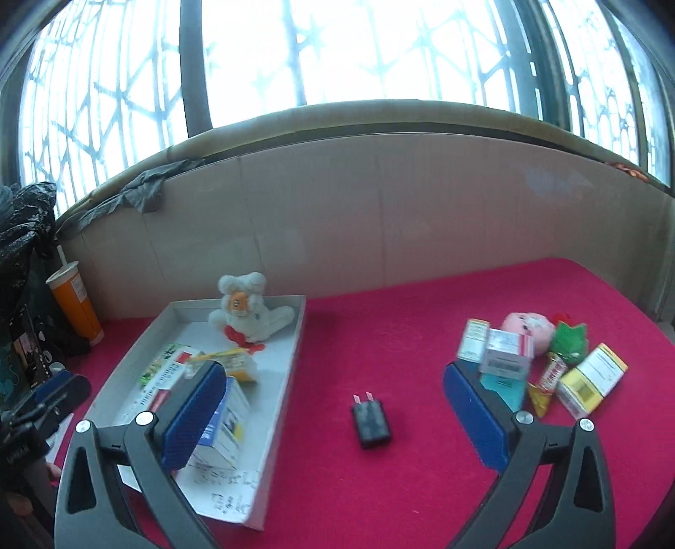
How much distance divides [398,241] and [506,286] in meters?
0.21

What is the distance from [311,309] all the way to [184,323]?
0.742ft

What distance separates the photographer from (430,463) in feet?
0.57

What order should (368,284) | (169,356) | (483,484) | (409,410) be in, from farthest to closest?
(368,284)
(169,356)
(409,410)
(483,484)

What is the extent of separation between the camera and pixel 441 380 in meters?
0.26

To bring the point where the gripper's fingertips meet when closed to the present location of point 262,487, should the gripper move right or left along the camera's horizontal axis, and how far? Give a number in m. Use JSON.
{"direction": "left", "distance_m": 0.056}

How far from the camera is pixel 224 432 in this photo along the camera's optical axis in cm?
18.2

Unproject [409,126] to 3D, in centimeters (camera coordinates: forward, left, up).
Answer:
(35.0, -12.1, 25.8)

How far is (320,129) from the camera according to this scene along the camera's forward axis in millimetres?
344

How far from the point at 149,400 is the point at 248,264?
0.830ft

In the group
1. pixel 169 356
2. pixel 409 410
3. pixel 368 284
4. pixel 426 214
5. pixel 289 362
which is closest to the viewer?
pixel 409 410

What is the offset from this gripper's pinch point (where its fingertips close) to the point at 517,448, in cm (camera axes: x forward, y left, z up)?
(-8.0, -5.0, -0.9)

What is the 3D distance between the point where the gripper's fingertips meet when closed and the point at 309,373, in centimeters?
17.5

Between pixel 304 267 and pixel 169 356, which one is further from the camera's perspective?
pixel 304 267

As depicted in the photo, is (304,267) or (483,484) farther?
(304,267)

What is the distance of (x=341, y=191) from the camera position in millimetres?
356

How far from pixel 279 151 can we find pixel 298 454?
1.192 feet

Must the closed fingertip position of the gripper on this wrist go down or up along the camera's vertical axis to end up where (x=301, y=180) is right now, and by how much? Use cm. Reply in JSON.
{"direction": "up", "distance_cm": 18.6}

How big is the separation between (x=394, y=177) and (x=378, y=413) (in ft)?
1.02

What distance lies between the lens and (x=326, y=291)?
1.406 feet

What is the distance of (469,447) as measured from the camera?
0.577ft

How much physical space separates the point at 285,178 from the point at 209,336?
0.26 meters

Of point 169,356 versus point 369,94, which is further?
point 369,94

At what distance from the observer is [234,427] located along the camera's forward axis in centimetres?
20.2

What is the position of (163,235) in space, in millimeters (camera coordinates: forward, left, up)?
(361, 285, 85)

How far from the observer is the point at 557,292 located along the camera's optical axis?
1.076 ft

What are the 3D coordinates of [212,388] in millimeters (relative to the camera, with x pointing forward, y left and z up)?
(93, 50, -42)
